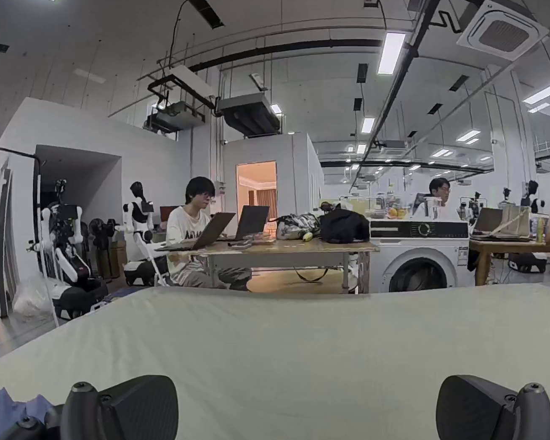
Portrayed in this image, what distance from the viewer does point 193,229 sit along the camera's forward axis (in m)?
1.795

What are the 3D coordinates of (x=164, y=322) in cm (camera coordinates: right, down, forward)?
(-34.5, 29.5, 64.0)

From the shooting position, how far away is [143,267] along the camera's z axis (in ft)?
10.113

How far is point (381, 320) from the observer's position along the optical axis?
0.587 metres

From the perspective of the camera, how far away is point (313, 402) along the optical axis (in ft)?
0.978

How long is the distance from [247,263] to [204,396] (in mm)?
868

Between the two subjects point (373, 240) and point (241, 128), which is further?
point (241, 128)

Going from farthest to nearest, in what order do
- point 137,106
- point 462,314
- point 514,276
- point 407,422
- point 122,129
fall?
point 137,106 → point 122,129 → point 514,276 → point 462,314 → point 407,422

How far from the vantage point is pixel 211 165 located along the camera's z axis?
6031 millimetres

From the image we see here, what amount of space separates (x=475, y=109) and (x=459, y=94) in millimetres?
1051

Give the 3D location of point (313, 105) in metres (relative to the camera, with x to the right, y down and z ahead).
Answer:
(1.233, -4.097, 7.892)

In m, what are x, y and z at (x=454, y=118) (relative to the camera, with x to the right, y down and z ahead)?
(5.801, -3.759, 6.181)

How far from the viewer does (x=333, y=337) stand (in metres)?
0.516

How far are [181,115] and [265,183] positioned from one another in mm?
2918

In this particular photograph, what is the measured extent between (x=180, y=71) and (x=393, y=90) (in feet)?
13.921

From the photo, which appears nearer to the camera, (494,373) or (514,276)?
(494,373)

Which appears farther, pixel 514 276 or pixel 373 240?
pixel 514 276

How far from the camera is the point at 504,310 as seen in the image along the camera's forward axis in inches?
19.09

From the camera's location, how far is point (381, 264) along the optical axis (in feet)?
3.703

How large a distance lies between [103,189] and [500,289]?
5879 millimetres

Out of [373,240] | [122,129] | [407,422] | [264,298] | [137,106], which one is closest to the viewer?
[407,422]

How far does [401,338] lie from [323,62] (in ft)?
23.264

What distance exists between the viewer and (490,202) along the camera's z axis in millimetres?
4736
